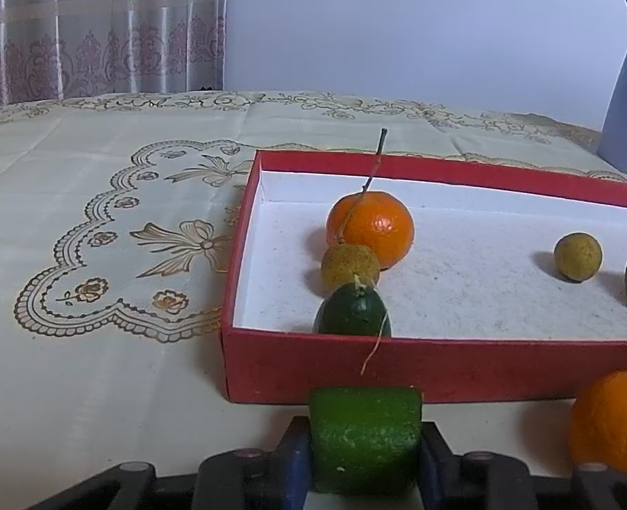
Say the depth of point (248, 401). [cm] The z-distance from the camera to point (248, 401) is 17.8 centimeters.
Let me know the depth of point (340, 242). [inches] The distance between the lens and point (340, 242) is 9.8 inches.
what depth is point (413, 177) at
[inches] The distance from the camera to point (413, 177) is 13.1 inches.
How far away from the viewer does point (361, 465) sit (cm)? Relative to the camera, point (361, 465) sits at a depth of 13.0 centimeters.
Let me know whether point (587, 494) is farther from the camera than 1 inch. Yes.
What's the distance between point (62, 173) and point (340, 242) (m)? Point (62, 173) and point (340, 242) sit about 0.256 meters from each other.
